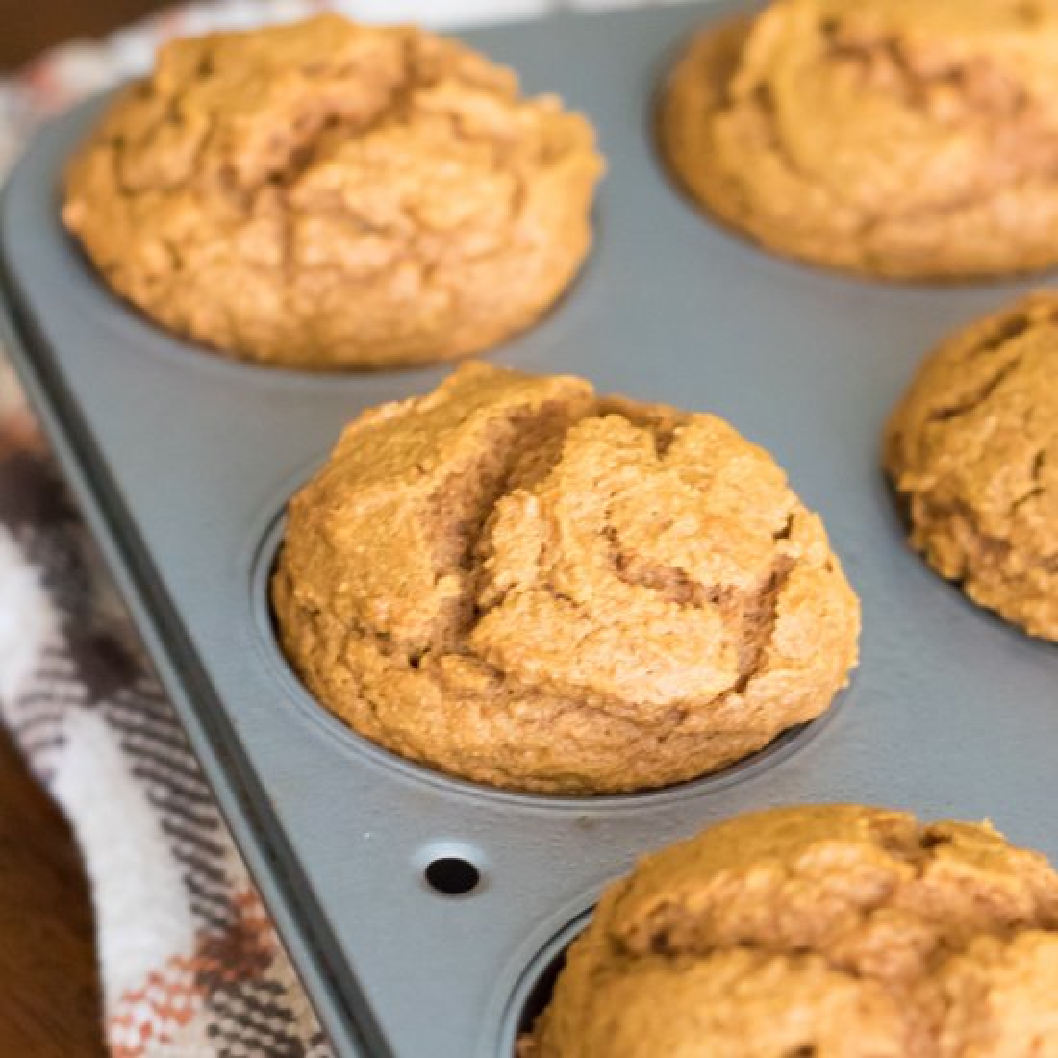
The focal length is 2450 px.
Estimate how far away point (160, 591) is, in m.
0.322
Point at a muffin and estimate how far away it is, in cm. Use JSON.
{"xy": [560, 589], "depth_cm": 29.3}
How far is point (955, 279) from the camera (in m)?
0.385
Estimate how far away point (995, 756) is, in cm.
30.4
